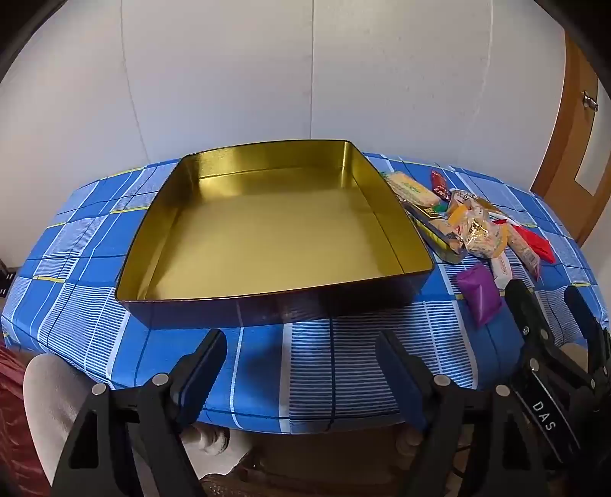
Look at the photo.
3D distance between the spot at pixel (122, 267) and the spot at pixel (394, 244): 28.1 cm
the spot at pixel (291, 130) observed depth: 42.9 cm
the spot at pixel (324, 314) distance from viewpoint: 19.3 cm
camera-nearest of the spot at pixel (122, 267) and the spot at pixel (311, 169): the spot at pixel (122, 267)
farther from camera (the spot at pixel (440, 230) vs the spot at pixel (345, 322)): the spot at pixel (440, 230)
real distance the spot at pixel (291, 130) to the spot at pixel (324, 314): 40.0 cm
